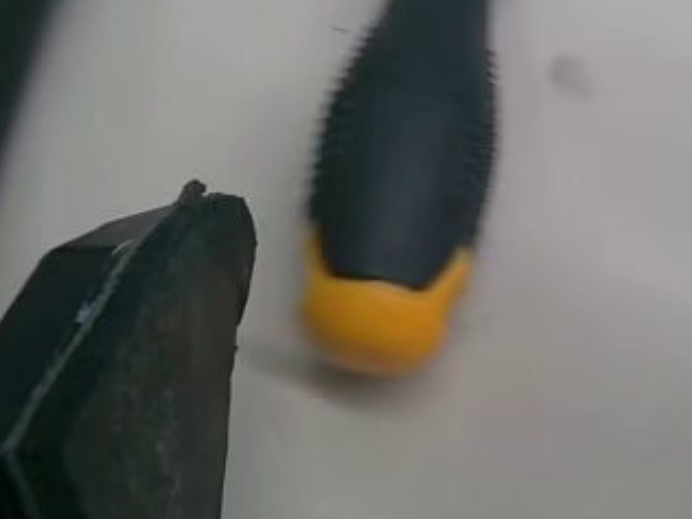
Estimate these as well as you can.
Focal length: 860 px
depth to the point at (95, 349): 6.5 centimetres.
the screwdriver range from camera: 10.9 centimetres.
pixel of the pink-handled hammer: Not in frame.
